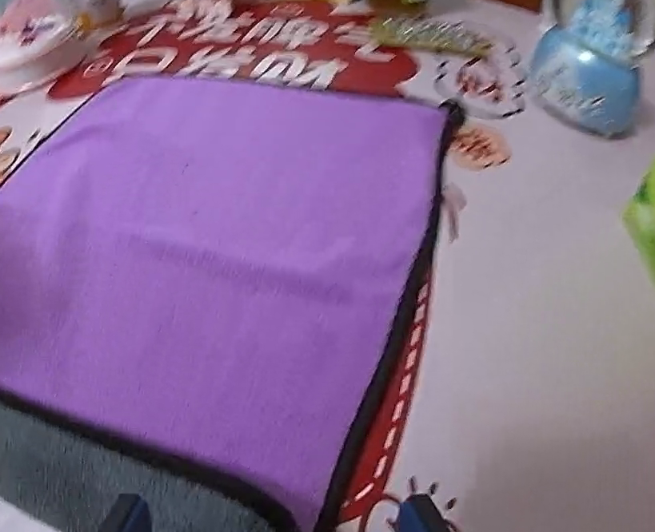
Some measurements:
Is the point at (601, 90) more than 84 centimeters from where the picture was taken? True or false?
False
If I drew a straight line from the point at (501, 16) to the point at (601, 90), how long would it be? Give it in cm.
Approximately 28.2 centimeters
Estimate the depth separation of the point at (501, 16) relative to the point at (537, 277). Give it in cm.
Approximately 29.2 centimeters
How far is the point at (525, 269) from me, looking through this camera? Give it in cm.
Approximately 26.2 centimeters
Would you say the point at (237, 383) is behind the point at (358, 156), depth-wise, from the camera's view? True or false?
False
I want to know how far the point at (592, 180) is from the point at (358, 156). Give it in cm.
Approximately 17.9 centimeters
